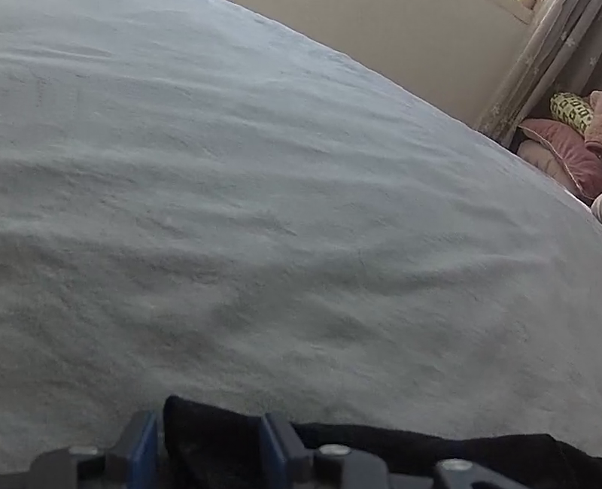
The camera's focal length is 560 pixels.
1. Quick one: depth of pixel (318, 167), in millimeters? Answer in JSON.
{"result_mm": 435}
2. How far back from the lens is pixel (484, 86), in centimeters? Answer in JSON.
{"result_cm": 215.2}
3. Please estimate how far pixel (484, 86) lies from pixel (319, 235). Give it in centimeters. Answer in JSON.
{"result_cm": 207.5}
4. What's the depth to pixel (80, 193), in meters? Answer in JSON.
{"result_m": 0.241}
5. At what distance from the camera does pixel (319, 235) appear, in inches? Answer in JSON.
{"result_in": 12.9}
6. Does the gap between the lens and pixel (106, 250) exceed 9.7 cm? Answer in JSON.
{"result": true}
